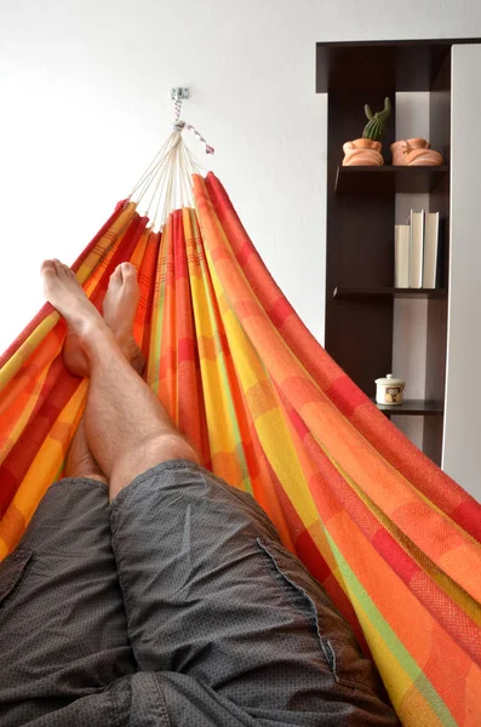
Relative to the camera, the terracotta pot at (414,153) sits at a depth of 10.0 ft.
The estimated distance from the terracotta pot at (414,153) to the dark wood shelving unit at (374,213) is 0.9 ft.
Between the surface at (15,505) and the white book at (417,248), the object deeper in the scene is the white book at (417,248).
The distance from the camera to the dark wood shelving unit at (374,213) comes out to 10.7 ft.
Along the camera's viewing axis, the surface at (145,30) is 10.9 ft out.
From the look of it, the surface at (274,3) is 10.8 ft from the camera.
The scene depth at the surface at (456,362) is 9.8 ft.
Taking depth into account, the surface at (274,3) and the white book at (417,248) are 3.0 ft apart.
